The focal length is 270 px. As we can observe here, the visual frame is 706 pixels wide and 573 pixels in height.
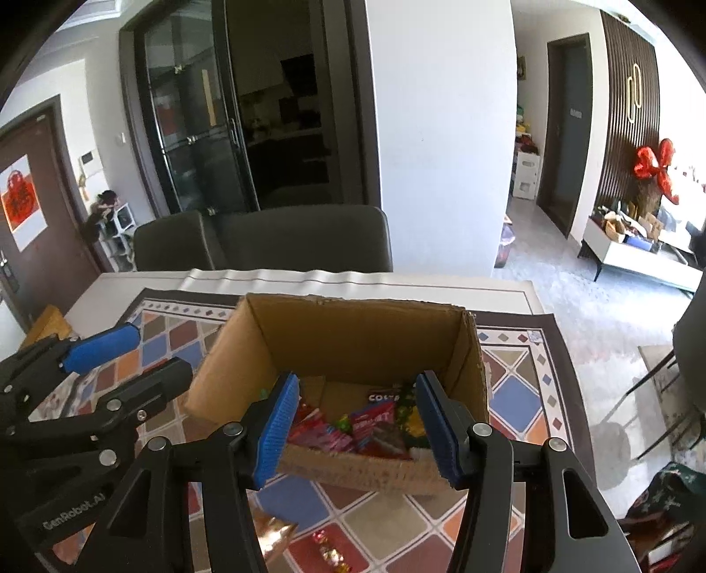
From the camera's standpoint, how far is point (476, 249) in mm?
1261

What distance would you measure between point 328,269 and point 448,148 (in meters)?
0.820

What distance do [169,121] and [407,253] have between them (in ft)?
5.523

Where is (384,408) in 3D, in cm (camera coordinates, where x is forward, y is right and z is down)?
(27.9, 3.0, 11.4)

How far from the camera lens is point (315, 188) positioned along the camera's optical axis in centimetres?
298.9

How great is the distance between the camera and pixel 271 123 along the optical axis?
2.700 meters

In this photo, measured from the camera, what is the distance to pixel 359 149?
113.9cm

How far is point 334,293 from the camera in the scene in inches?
19.89

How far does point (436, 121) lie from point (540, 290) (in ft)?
4.181

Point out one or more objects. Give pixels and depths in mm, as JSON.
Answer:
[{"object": "cardboard box", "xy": [353, 340], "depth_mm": 288}, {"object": "tablecloth", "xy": [521, 392], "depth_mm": 312}]

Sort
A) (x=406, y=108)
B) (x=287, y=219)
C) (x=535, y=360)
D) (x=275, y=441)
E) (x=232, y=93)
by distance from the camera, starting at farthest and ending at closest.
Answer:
(x=232, y=93) > (x=406, y=108) > (x=287, y=219) > (x=535, y=360) > (x=275, y=441)

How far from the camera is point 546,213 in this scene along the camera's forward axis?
2408mm

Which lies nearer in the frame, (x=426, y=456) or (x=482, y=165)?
(x=426, y=456)

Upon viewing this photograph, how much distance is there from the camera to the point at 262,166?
2.908 metres

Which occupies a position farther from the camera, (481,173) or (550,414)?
(481,173)

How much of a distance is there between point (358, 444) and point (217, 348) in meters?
0.175

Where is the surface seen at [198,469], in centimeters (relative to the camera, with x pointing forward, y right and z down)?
(6.0, -4.7, 5.0)

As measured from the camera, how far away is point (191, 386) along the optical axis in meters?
0.189
